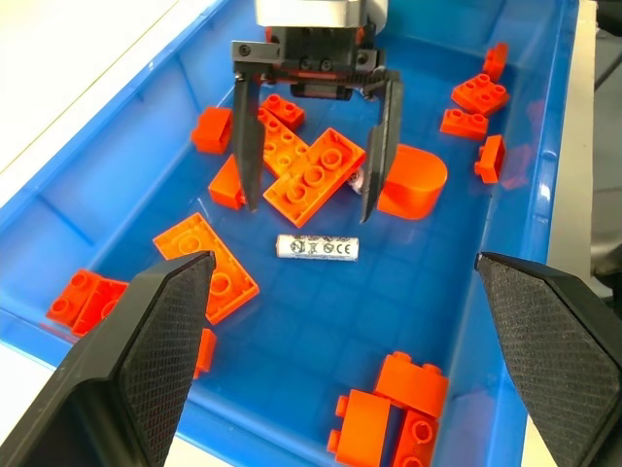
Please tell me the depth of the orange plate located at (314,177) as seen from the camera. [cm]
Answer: 23
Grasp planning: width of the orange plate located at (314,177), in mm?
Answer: 31
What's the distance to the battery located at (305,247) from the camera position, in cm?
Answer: 22
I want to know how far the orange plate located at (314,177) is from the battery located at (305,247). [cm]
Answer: 5
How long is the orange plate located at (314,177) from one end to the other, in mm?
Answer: 60
